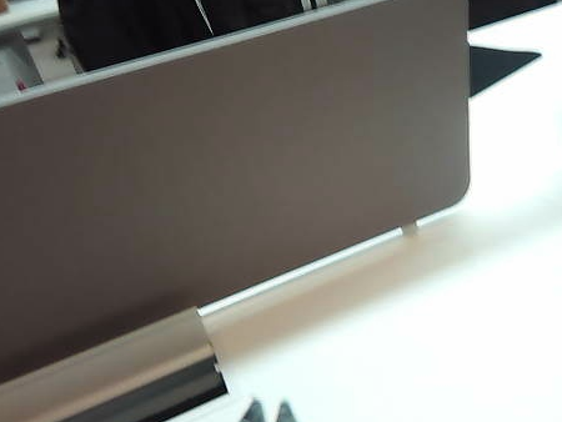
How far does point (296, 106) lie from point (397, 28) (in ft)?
0.488

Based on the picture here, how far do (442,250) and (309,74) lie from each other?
31.4 cm

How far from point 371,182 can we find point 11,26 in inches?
112.17

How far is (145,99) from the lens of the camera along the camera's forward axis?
588 millimetres

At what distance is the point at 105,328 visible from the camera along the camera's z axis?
0.703m

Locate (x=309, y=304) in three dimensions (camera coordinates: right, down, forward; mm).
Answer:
(37, 121, 739)

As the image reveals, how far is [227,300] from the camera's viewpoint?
784 millimetres

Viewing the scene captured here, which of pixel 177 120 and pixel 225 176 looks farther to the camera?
pixel 225 176

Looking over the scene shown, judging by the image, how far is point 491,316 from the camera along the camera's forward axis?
0.650 m

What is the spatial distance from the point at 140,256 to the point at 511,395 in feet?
1.410

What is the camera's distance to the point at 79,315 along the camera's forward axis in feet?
2.238

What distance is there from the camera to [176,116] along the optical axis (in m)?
0.608

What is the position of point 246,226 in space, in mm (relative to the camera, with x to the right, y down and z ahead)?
(-42, 19, 704)

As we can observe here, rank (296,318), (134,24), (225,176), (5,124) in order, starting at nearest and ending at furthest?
(5,124) < (225,176) < (296,318) < (134,24)

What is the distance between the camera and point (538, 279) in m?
0.684

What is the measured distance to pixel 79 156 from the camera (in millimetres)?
595

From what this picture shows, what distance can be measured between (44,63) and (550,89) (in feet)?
11.064

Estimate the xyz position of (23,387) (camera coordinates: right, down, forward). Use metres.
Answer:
(-0.286, 0.197, 0.663)

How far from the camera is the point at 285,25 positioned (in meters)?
0.604

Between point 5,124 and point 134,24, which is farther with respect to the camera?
point 134,24

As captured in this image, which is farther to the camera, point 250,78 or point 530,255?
point 530,255

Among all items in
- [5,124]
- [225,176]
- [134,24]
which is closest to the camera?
[5,124]

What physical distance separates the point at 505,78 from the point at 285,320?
823mm
